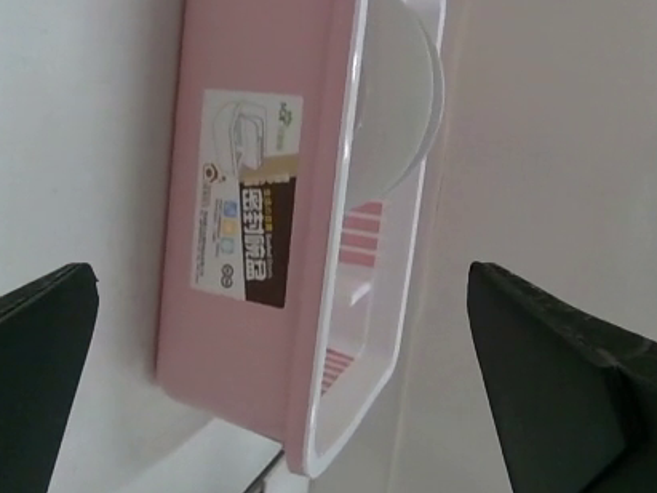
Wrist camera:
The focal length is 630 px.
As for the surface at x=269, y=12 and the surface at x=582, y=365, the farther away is the surface at x=269, y=12.
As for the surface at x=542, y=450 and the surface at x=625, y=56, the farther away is the surface at x=625, y=56.
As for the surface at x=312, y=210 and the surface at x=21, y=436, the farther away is the surface at x=312, y=210.
